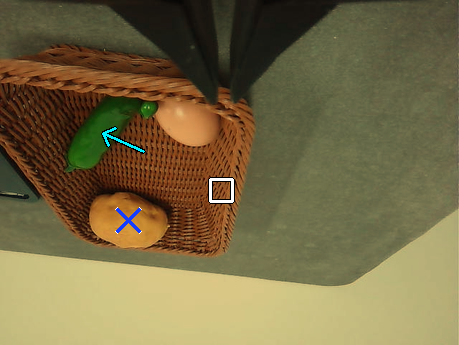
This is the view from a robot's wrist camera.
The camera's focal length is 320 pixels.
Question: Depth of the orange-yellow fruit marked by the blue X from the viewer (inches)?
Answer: 14.6

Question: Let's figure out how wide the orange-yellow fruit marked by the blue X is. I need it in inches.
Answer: 2.5

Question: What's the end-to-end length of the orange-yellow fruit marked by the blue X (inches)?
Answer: 3.6

